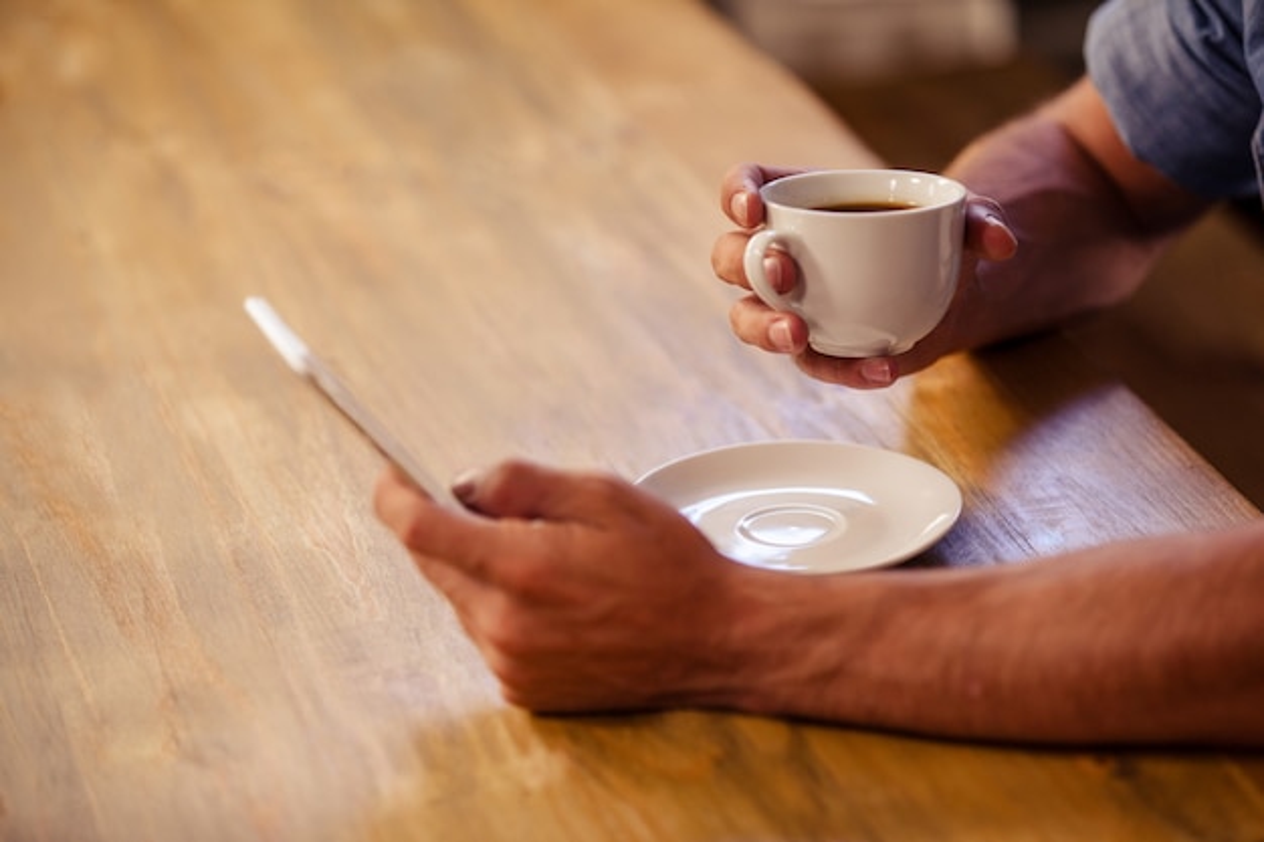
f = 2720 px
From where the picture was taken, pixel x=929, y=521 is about 118 cm away.
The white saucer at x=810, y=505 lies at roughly 121 cm from the camera.
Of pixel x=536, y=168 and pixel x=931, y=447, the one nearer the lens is pixel x=931, y=447.
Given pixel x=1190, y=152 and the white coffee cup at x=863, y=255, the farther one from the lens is pixel x=1190, y=152.
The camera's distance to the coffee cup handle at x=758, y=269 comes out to 122 cm.
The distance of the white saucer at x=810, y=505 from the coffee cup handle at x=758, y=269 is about 11 cm.
